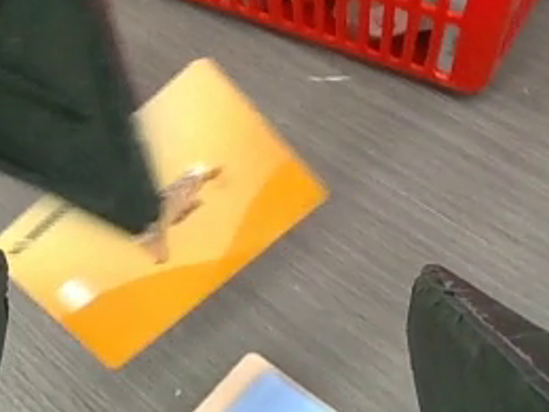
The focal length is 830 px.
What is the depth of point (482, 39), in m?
0.423
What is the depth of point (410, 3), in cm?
42.9
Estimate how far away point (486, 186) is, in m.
0.429
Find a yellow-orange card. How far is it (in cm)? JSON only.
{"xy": [237, 184], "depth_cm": 22.6}
